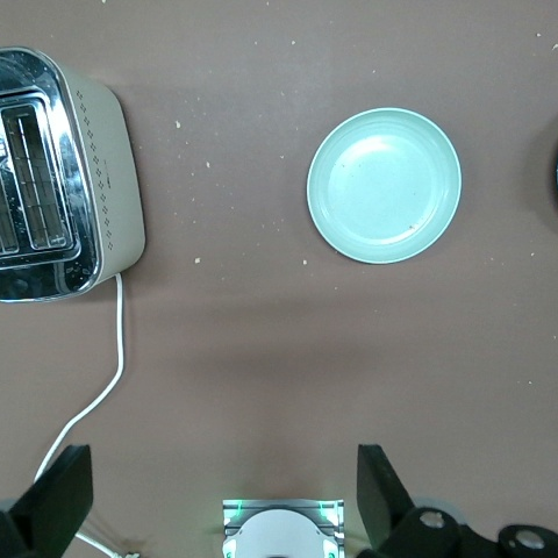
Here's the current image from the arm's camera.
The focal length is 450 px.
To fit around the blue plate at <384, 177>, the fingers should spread 0.198 m.
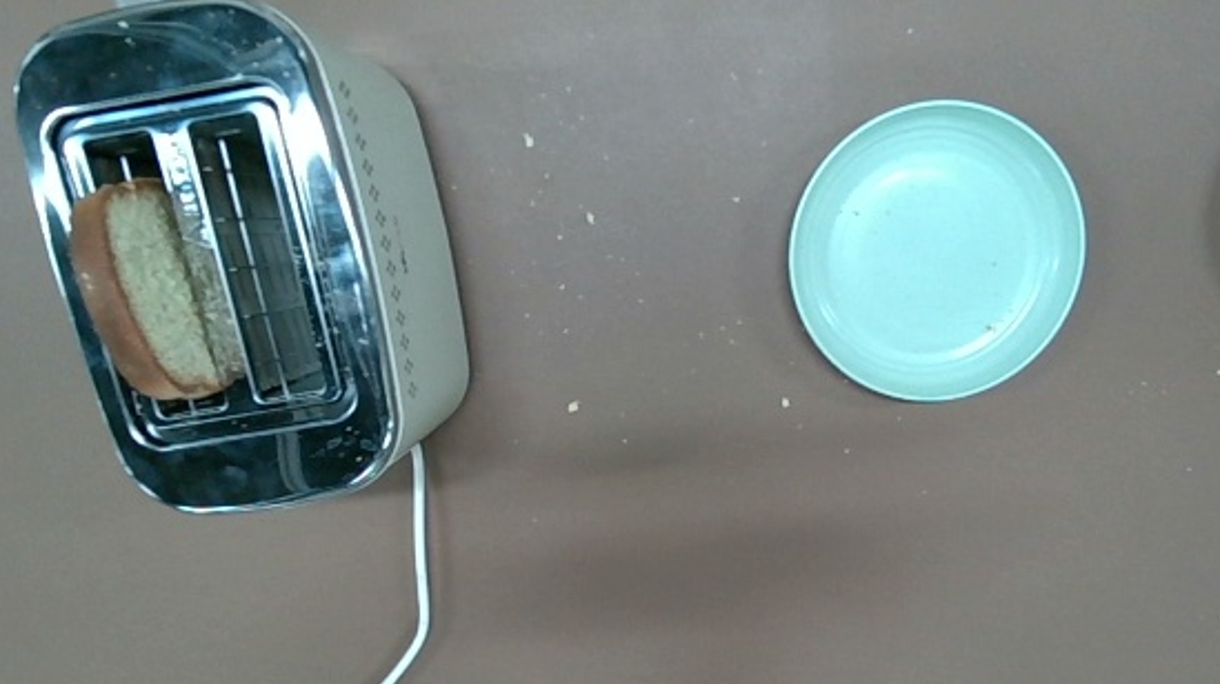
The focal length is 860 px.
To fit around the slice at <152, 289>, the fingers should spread 0.061 m.
